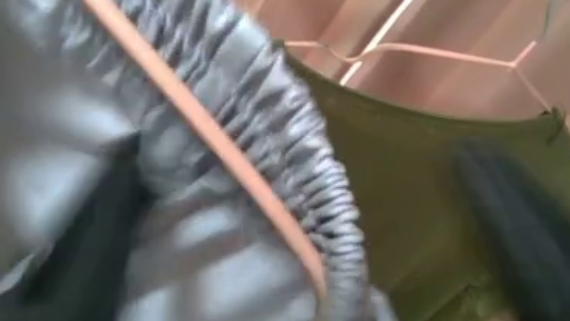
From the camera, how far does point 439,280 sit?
0.569m

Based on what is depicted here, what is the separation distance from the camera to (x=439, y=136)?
450 millimetres

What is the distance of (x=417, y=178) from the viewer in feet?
1.558

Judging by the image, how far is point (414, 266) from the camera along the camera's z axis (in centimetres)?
54.9
